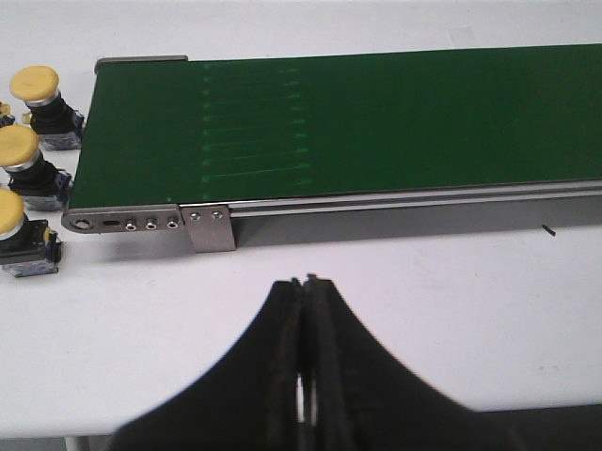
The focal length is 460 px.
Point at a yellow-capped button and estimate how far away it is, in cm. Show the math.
Pixel: (34, 84)
Opposite edges: (10, 83), (57, 83)
Size in pixels = 57 - 10 = 47 px
True size: about 3.7 cm
Distance from the camera = focal length * true size / size in pixels = 460 * 3.7 / 47 = 36.2 cm
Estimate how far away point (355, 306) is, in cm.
36.3
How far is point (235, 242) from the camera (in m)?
0.388
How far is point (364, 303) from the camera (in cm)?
36.5
